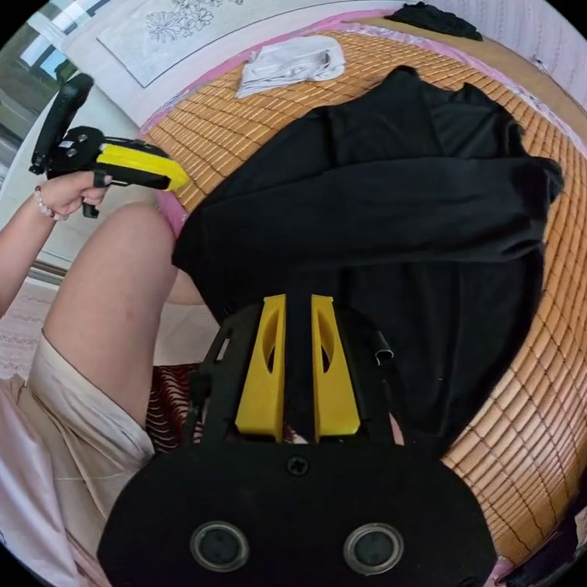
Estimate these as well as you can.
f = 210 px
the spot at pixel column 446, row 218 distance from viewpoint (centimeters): 21.0
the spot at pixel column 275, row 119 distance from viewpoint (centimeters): 32.5
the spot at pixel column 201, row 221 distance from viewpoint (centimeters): 29.6
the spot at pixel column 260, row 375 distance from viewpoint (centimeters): 7.3
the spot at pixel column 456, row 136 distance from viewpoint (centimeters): 23.2
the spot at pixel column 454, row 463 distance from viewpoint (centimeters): 15.4
